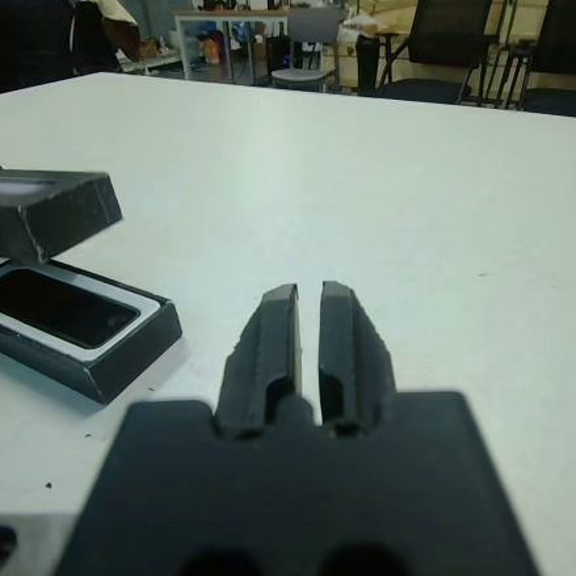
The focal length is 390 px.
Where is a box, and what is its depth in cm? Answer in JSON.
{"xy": [123, 352], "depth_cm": 16.3}
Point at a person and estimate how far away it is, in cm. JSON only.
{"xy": [17, 30], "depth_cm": 139.6}
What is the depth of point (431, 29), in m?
2.20
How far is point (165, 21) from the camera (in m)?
3.65
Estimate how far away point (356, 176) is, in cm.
35.0
